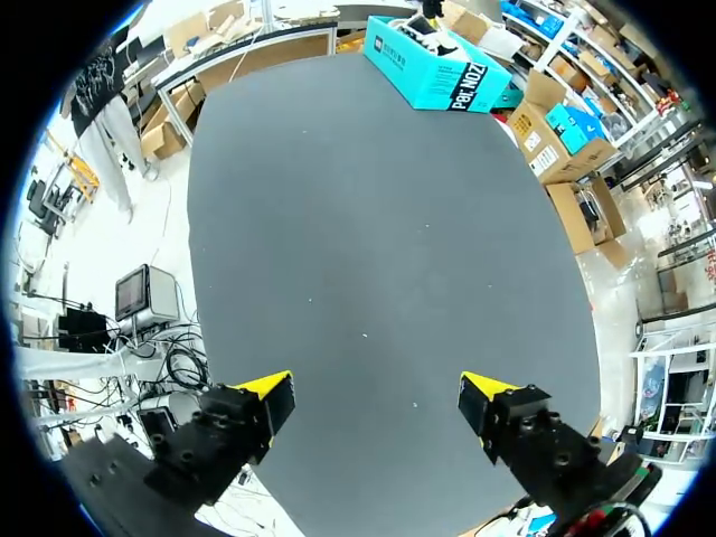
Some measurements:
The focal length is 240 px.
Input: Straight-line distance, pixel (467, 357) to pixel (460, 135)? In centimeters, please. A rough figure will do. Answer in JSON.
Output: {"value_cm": 42}
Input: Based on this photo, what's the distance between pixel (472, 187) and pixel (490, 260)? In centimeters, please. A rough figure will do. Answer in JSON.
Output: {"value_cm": 14}
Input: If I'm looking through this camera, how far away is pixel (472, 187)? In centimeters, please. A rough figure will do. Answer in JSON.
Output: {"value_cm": 36}
